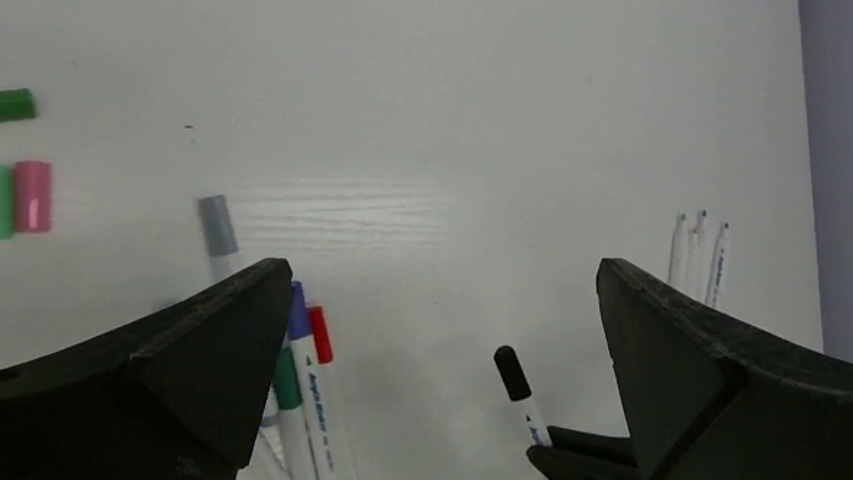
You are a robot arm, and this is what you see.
Relative to my fingers, the pen at pixel (507, 362) is on my right.
The gripper's remaining advance to be level with the pink cap at pixel (30, 175) is 8 cm.
Relative to the end effector, the green cap at pixel (18, 103) falls on the left.
